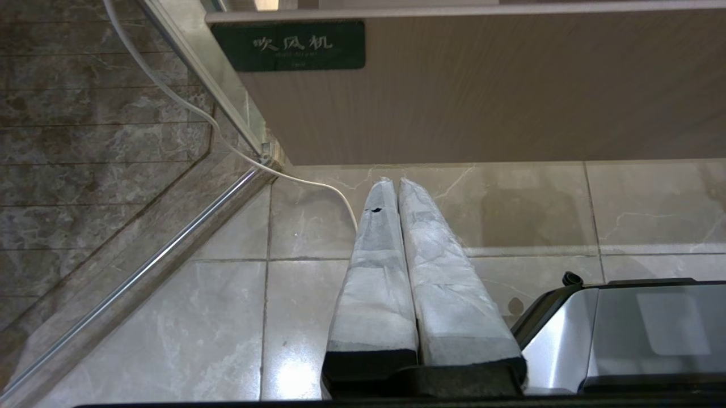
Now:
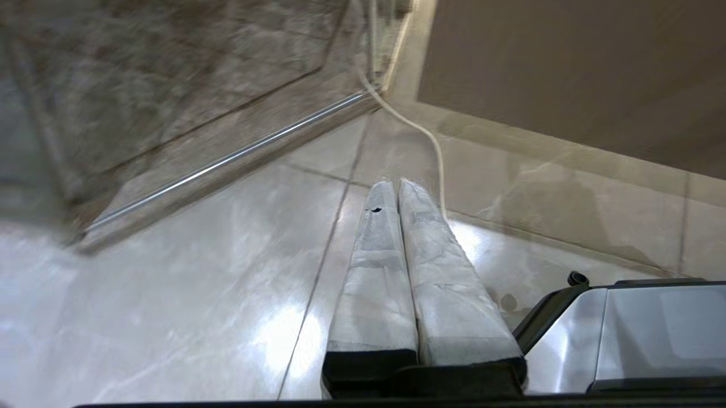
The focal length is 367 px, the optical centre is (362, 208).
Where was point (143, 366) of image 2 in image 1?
out of view
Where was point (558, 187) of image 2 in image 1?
[470, 204]
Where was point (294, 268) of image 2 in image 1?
[236, 365]
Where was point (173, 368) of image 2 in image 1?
out of view
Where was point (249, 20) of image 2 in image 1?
[123, 122]
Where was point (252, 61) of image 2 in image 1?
[136, 164]
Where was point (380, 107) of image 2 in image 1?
[276, 177]
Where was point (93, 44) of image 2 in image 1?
out of view
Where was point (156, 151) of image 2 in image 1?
[59, 288]
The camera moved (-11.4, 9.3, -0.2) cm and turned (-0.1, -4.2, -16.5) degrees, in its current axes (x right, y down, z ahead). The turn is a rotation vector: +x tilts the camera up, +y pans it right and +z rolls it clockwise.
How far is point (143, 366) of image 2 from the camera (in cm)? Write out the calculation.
In image 1: out of view, so can't triangulate
Estimated depth: about 58.3 cm
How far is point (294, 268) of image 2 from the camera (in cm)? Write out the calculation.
In image 1: (236, 365)
Lens distortion: small
Without the rotation = (236, 365) rotated by (0.1, 4.2, 16.5) degrees = (227, 323)
Disparity in x = 227 - 294 = -67 px
Pixels from centre = 227 - 362 = -135 px
Depth = (focal length * move right - pixels from centre * move ahead) / disparity = (367 * (-11.4) - (-135) * (-0.2)) / (-67) = (-4183.8 - 27) / (-67) = -4210.8 / (-67) = 62.8 cm
